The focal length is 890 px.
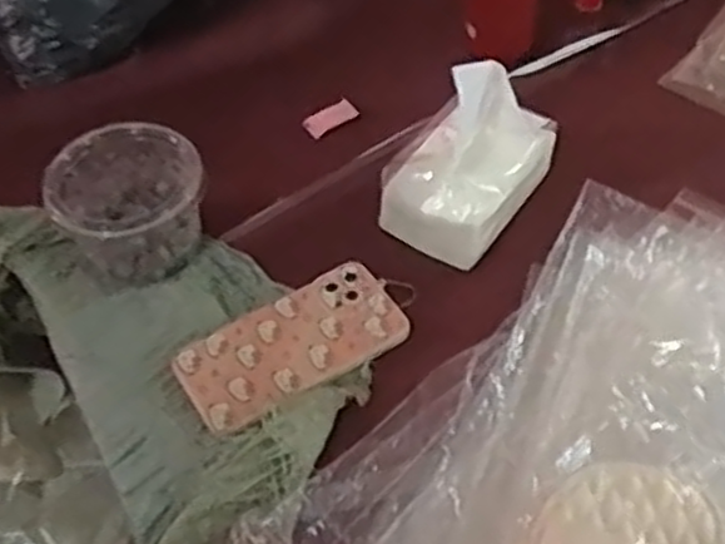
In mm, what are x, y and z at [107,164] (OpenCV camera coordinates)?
(-191, -80, 673)

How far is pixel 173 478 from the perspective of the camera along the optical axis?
0.588 metres

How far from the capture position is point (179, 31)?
82.2 cm

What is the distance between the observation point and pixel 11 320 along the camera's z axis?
0.729 m

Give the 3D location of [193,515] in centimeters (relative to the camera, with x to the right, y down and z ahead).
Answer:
(-10.5, 15.2, 56.0)

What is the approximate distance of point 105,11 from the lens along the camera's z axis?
2.581 ft

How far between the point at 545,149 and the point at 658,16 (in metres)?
0.265

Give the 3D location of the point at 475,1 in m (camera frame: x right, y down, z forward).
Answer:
(0.104, -0.249, 0.820)

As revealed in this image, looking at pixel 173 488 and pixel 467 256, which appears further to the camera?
pixel 467 256

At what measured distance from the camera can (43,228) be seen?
704mm

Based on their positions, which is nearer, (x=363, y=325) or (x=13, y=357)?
(x=363, y=325)

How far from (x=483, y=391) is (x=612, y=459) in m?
0.097

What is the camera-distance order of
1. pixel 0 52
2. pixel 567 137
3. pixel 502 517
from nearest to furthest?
pixel 502 517 → pixel 567 137 → pixel 0 52

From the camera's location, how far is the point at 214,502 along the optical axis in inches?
22.06

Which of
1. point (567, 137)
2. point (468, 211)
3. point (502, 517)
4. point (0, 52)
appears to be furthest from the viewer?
point (0, 52)

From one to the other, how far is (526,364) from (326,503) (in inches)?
6.48

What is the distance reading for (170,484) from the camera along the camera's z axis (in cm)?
58.4

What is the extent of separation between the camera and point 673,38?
32.97 inches

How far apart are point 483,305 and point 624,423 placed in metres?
0.145

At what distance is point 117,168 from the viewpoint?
67.0 cm

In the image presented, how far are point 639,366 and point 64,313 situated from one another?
1.362 ft

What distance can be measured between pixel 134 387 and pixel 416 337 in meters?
0.201

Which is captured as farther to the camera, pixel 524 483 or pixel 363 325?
pixel 363 325
